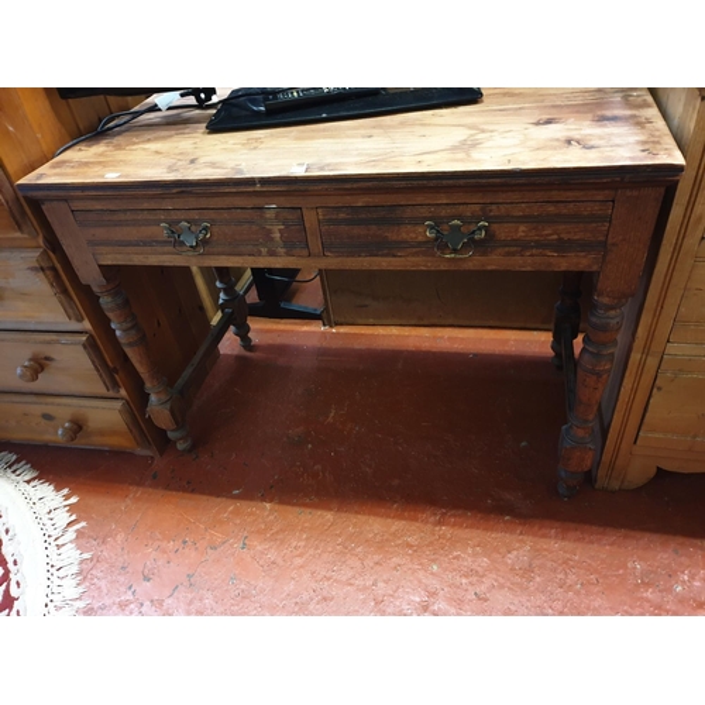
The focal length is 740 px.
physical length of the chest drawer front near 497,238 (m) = 0.47
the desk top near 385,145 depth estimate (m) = 1.23
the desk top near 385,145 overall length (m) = 1.09
